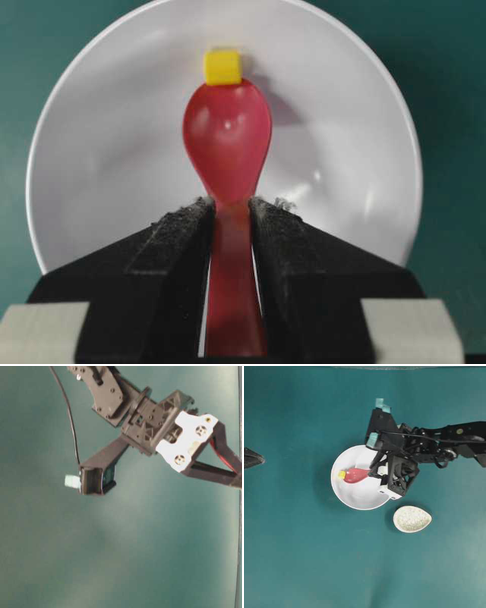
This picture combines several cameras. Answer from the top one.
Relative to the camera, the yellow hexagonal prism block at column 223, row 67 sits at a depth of 20 cm.
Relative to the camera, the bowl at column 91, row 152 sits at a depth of 22 cm.
